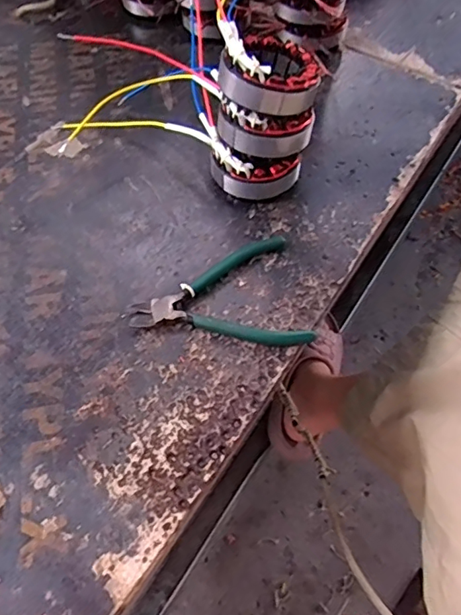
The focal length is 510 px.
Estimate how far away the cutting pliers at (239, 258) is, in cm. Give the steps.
Edges: (130, 314), (316, 337)
Actual size across the view ≈ 16.3 cm
Size in the image = √((316 - 130)² + (337 - 314)²) = 187 px
Distance from the camera = focal length · actual size / size in the image = 510 · 16.3 / 187 = 44.5 cm
